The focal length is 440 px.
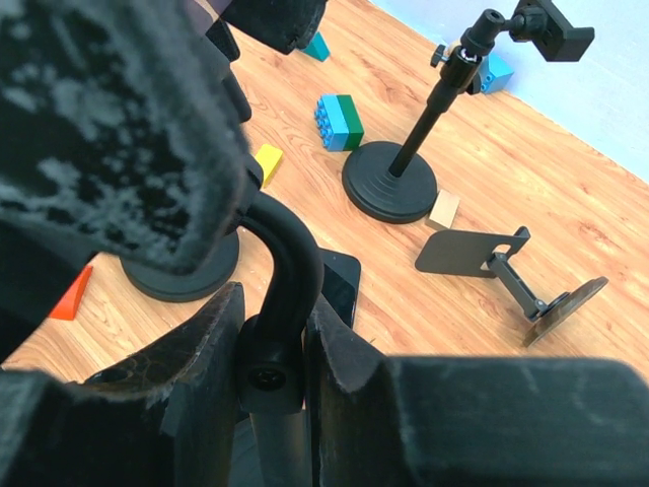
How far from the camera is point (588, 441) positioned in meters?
0.03

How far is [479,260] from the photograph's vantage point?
454 millimetres

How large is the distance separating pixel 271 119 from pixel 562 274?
0.38 meters

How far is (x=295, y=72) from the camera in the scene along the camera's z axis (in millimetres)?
586

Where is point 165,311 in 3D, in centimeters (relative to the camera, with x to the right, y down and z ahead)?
(-14.2, 6.1, 38.0)

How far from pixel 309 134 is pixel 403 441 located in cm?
52.3

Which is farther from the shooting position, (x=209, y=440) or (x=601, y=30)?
(x=601, y=30)

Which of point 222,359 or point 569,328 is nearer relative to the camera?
point 222,359

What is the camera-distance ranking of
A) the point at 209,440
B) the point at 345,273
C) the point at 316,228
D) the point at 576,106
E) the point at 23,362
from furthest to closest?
the point at 576,106
the point at 316,228
the point at 345,273
the point at 23,362
the point at 209,440

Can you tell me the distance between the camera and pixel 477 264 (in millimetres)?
458

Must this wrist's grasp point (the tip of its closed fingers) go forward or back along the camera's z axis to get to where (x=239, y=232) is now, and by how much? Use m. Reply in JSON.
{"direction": "forward", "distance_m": 0.291}

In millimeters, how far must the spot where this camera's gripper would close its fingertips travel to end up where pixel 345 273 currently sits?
287

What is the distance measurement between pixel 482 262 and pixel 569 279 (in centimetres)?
12.6

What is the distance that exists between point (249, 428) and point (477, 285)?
0.28m

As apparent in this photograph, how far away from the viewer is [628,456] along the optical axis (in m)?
0.03

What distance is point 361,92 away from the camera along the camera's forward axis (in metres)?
0.59

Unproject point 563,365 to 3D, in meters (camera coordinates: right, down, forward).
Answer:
(0.019, 0.010, 0.036)

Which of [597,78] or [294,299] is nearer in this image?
[294,299]

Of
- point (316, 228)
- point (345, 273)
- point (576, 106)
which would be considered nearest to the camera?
point (345, 273)

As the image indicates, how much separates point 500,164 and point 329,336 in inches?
21.54

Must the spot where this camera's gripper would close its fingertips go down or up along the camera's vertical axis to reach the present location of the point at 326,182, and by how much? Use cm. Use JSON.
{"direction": "up", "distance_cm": 8.7}

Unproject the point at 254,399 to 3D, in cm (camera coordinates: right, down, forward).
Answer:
(-1.9, 4.2, 11.7)

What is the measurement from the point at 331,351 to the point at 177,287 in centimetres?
32.1

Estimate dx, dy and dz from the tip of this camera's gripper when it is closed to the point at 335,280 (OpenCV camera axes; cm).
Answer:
(2.7, 1.9, 27.7)

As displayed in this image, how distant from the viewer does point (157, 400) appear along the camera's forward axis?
0.06 m

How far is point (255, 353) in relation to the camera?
0.11 meters

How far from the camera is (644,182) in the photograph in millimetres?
629
